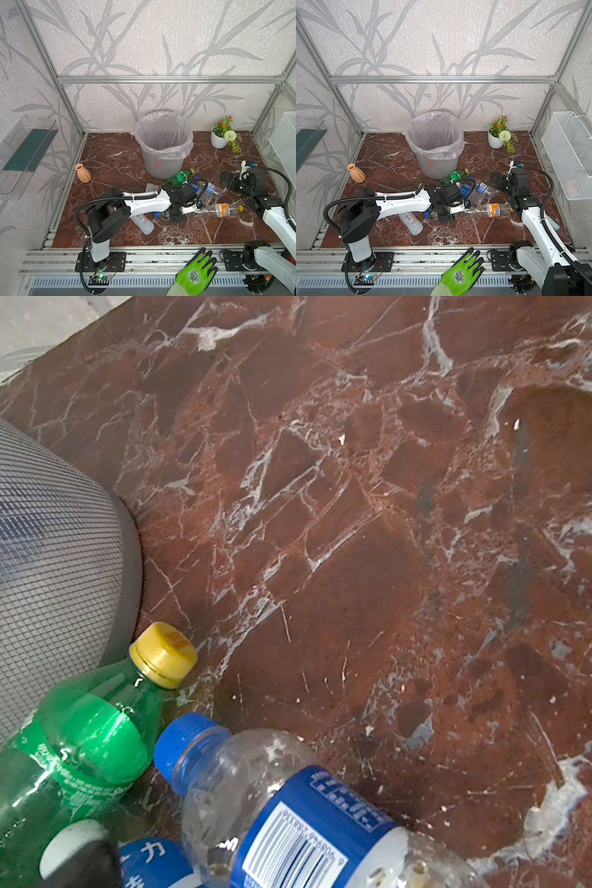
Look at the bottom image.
Range to the green bottle near (55,767), in cm? No need to be exact. Reply in plain English.
The camera sees the green bottle near (55,767) at a depth of 27 centimetres.
dist the green bottle near (55,767) to pixel (464,634), in cm? No need to be exact. Reply in plain English.
The vector from the green bottle near (55,767) to pixel (464,634) has a length of 20 centimetres.
how far between pixel (257,745) and pixel (517,726)
(in cm) No need to be exact. Reply in plain English.
The direct distance between pixel (257,745) and pixel (517,726) works out to 11 centimetres.
Not the pixel distance, the real one: how far is pixel (522,301) from pixel (39,526), in cm? No need to be exact. Reply in plain English.
Measured in 3D, the distance from pixel (522,301) to pixel (39,526) is 29 centimetres.
